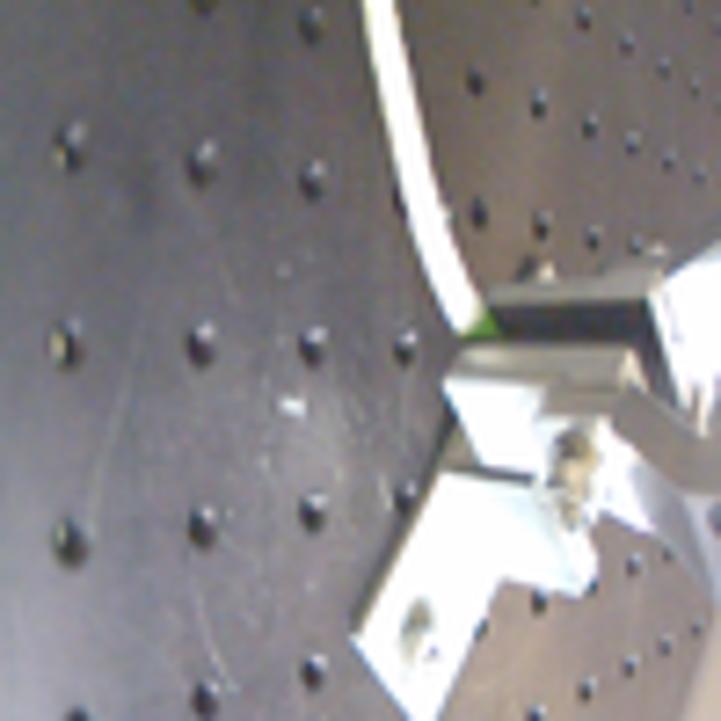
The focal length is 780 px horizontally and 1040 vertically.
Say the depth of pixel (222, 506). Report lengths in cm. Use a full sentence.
Pixel (222, 506) appears at a camera distance of 13.9 centimetres.
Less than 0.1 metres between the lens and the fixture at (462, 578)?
no
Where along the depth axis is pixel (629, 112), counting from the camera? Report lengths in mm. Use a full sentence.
The distance from the camera to pixel (629, 112) is 230 millimetres.
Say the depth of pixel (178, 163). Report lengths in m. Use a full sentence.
Seen from the camera, pixel (178, 163) lies at a depth of 0.133 metres.
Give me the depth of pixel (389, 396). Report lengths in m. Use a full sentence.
Pixel (389, 396) has a depth from the camera of 0.164 metres.
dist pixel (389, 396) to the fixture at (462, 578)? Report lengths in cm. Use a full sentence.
The distance of pixel (389, 396) from the fixture at (462, 578) is about 3.7 centimetres.
